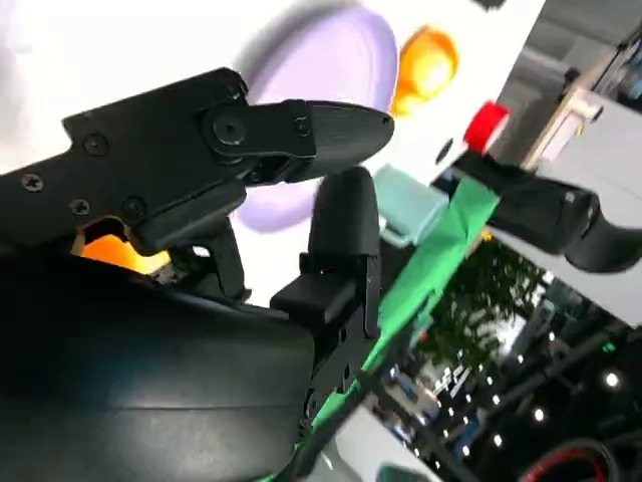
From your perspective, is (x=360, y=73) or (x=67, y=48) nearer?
(x=67, y=48)

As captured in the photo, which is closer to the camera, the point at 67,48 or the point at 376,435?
the point at 67,48

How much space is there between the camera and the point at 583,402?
14.801 ft

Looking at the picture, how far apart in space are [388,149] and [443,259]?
0.638 m

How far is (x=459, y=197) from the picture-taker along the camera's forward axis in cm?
119.9

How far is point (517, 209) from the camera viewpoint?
1404mm

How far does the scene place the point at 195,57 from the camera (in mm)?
218

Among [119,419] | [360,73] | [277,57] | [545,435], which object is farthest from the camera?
[545,435]

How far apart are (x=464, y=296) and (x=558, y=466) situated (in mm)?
2352

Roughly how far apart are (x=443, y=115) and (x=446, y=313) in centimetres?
387.5

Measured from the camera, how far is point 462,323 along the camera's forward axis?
13.830 ft

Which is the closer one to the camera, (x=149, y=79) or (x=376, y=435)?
(x=149, y=79)

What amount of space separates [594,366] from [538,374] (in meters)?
0.598

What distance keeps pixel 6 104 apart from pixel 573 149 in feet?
8.792

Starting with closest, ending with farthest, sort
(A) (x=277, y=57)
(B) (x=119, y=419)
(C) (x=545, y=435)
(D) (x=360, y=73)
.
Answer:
(B) (x=119, y=419), (A) (x=277, y=57), (D) (x=360, y=73), (C) (x=545, y=435)

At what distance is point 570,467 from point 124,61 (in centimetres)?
574.4

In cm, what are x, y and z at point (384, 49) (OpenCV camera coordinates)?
(5.4, -16.7, 33.5)

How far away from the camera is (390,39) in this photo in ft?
1.067

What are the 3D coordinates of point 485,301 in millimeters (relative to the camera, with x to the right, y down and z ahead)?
(1731, 603, 4152)

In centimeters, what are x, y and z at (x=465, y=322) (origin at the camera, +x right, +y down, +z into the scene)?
(155.1, 83.8, 421.4)

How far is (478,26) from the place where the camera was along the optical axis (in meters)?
0.508

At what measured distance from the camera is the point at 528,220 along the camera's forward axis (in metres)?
1.389

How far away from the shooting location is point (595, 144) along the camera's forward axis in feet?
7.208
